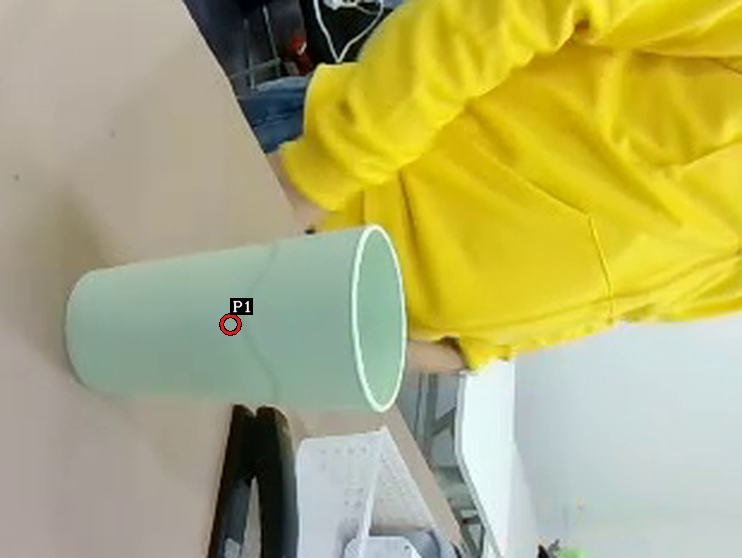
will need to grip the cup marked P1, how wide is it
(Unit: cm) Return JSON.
{"value_cm": 7.4}

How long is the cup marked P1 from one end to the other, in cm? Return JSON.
{"value_cm": 17.6}

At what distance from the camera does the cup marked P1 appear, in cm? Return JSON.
{"value_cm": 39.3}

